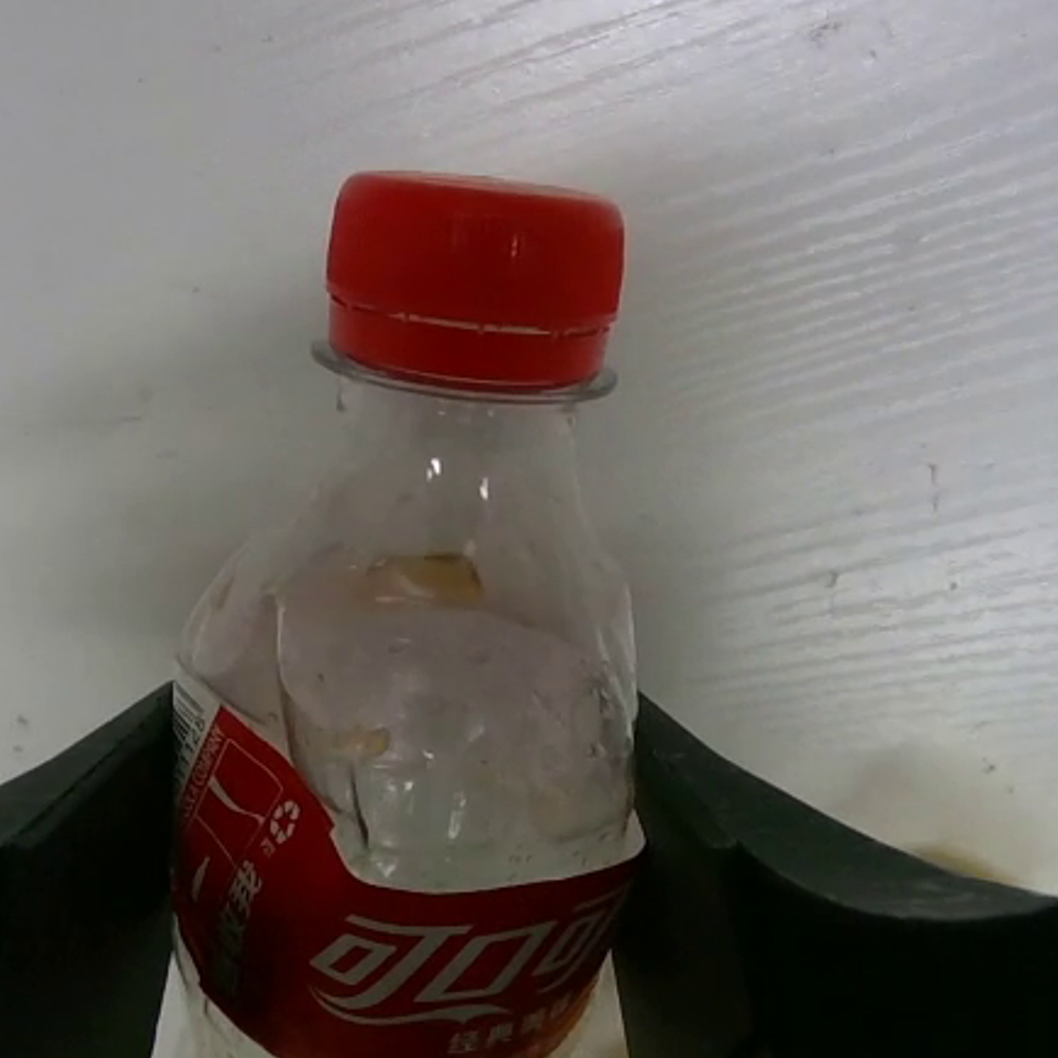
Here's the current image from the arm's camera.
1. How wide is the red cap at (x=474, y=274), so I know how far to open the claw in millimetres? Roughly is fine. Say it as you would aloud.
twenty millimetres
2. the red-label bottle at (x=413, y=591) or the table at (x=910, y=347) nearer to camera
the red-label bottle
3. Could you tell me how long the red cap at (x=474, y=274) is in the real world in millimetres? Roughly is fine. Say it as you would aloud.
thirty-one millimetres
